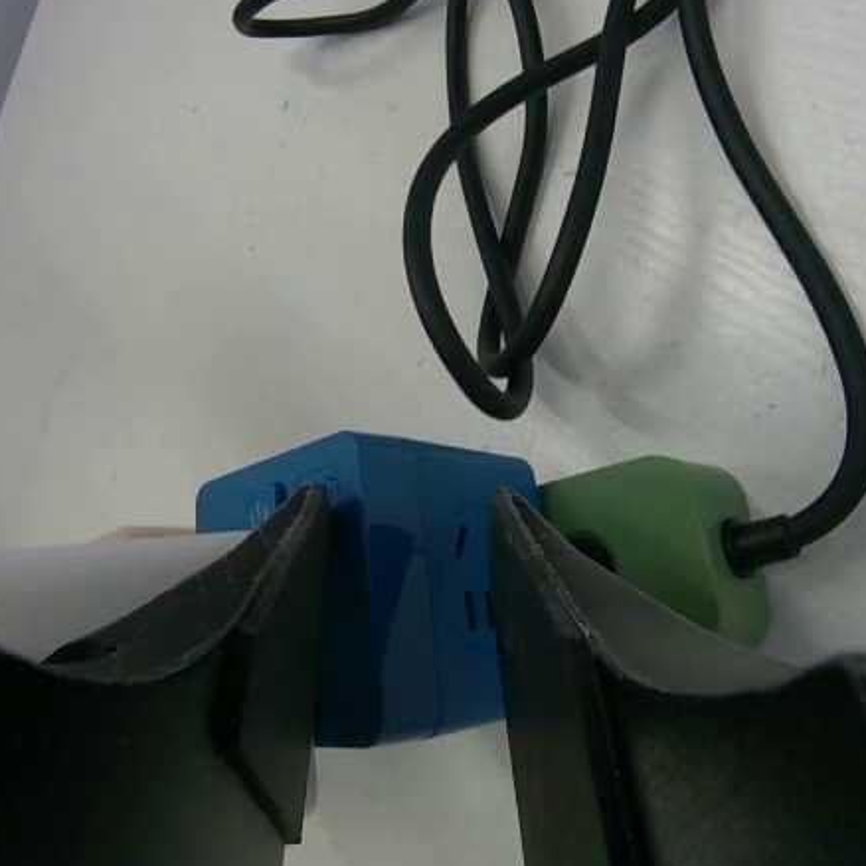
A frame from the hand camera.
> Viewing this photo the right way up, on which side of the green power strip does the blue cube socket appear: left or right?
Left
> If x-coordinates increased from the right edge toward the left edge, would the blue cube socket have a lower x-coordinate than the green power strip?
No
